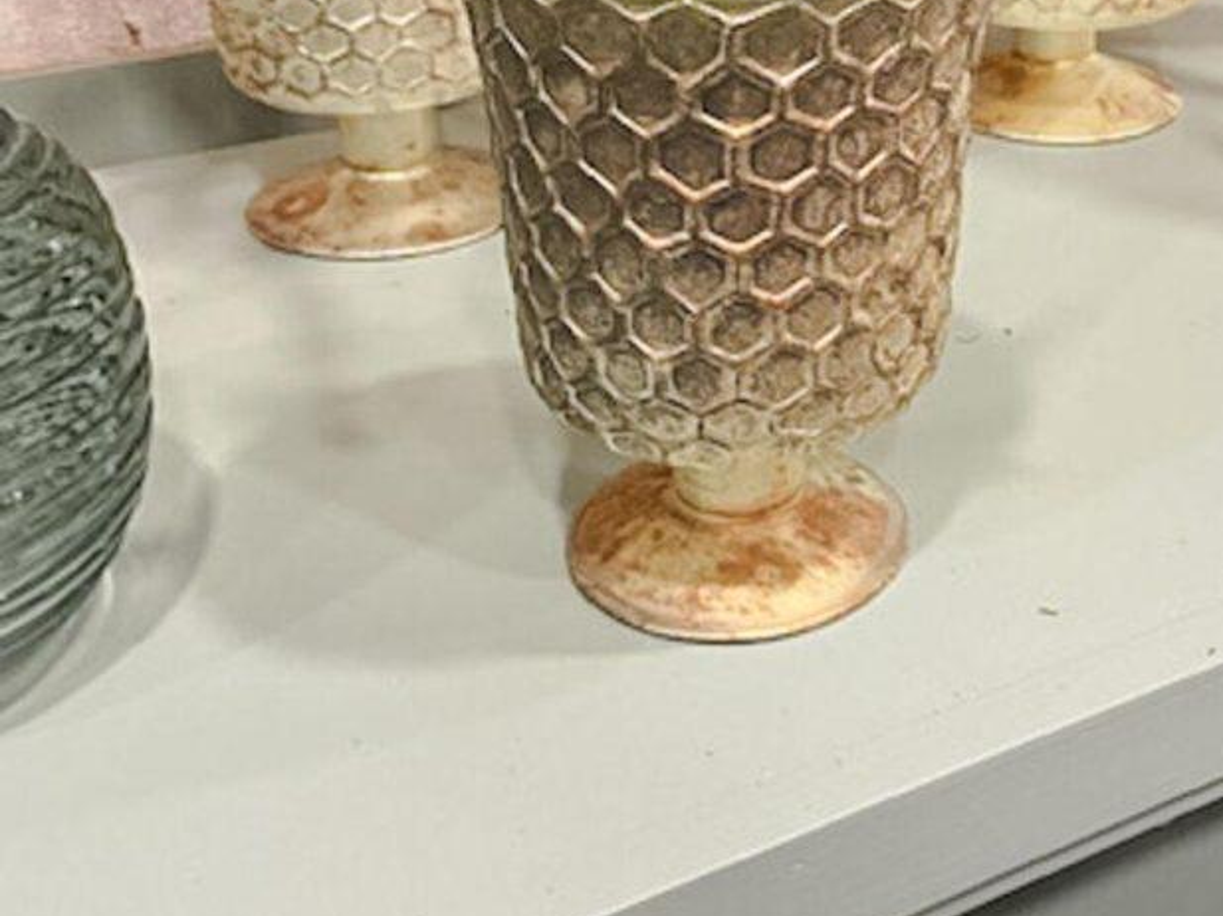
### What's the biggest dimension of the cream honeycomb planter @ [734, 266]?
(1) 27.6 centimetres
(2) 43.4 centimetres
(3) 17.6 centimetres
3

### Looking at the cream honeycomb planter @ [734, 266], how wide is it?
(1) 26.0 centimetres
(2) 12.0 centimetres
2

